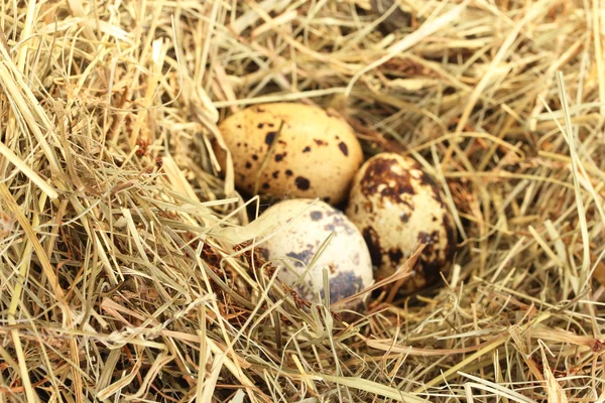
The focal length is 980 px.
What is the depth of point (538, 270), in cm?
21.4
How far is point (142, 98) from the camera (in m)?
0.210
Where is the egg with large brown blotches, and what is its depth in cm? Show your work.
Location: (290, 151)
Endpoints: (215, 142), (360, 164)
Span in the image = sqrt((360 - 215)^2 + (164 - 142)^2) = 147 px
Real span ≈ 3.3 cm
Distance from the camera = focal length * real span / span in the image = 980 * 3.3 / 147 = 22.0 cm
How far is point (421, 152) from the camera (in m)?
0.248
